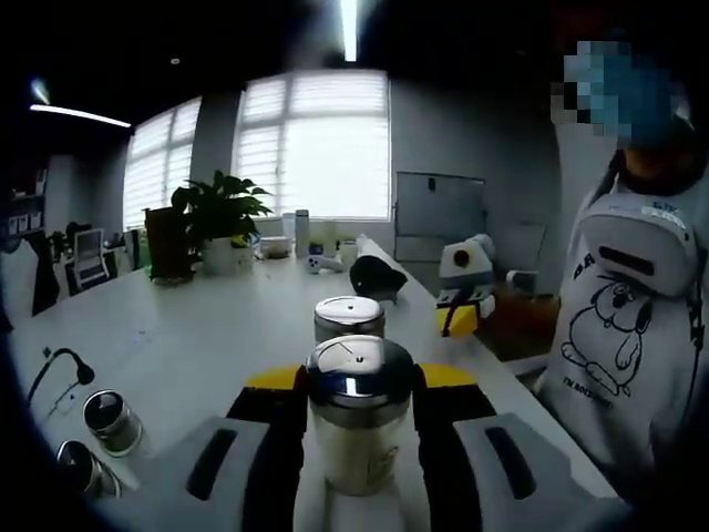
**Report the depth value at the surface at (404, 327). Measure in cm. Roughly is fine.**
41

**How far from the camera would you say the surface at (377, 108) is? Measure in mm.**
2116

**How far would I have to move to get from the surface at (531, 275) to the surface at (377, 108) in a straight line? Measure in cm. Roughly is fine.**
219

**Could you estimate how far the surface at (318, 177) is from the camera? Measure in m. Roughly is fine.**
2.28

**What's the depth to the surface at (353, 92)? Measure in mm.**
2073

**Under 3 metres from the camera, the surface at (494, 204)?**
yes

